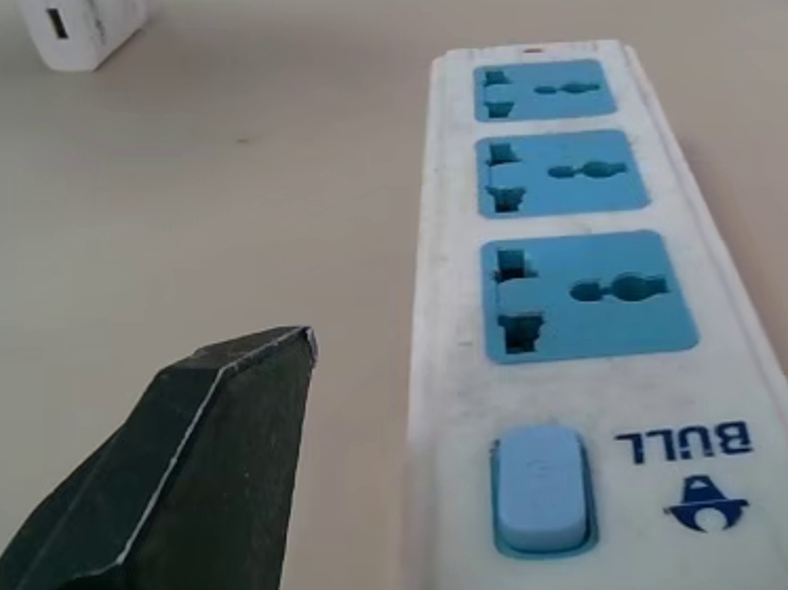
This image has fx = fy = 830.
which is narrower irl: the blue switch or the white charger?
blue switch

Horizontal position check: is the blue switch right or left of the white charger in the image?
right

Which is it in the photo: is the blue switch up or down from the white charger?
down

depth check: moving the blue switch to the white charger, does it go closer to the camera or farther from it?
farther

